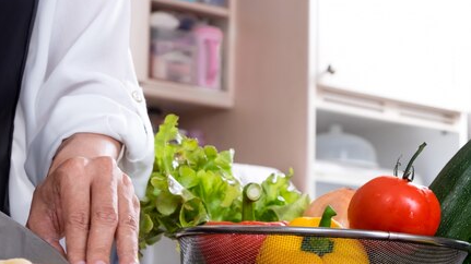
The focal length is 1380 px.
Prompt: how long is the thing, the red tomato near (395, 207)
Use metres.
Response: 0.09 m

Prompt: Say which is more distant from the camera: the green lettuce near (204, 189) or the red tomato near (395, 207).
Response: The green lettuce

